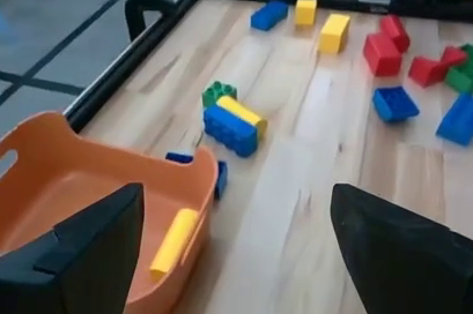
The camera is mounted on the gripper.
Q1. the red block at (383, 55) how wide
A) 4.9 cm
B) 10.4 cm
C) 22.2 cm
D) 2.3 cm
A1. A

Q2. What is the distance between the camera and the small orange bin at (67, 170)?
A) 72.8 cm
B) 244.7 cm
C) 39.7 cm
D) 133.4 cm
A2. C

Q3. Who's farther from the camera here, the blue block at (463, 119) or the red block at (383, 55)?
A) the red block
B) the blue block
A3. A

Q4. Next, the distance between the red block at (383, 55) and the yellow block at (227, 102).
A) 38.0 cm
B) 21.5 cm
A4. B

